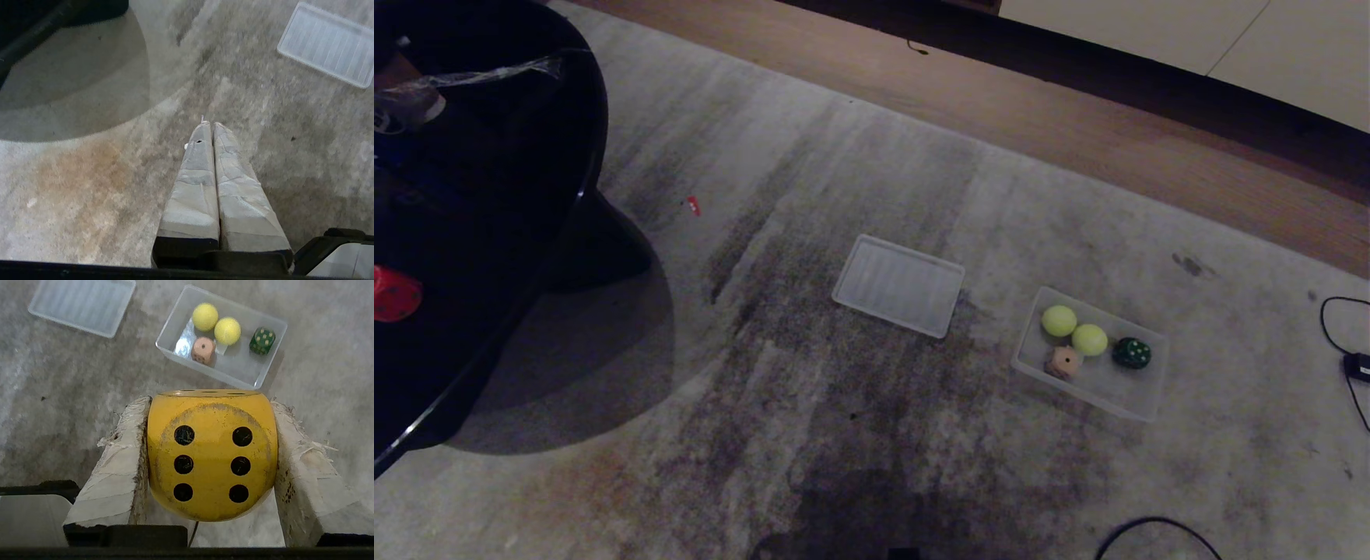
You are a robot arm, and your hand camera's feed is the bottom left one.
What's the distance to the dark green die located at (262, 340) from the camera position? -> approx. 601 millimetres
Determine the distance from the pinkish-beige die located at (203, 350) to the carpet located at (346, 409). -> approx. 380 millimetres
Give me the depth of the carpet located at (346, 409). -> approx. 617 millimetres
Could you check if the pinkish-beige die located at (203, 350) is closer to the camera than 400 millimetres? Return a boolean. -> false
